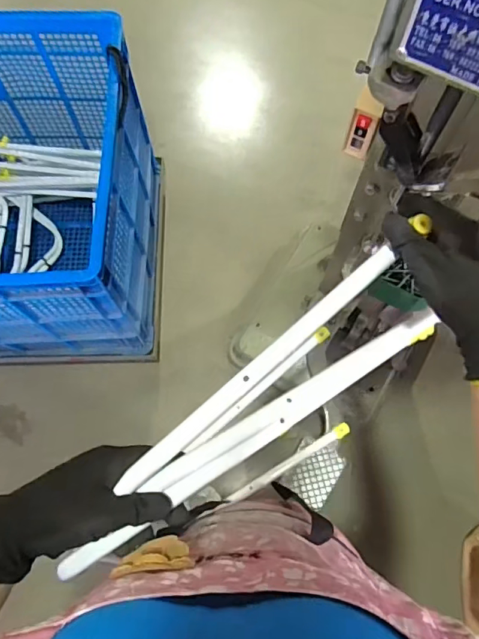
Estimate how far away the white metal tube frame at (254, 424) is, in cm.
42.1
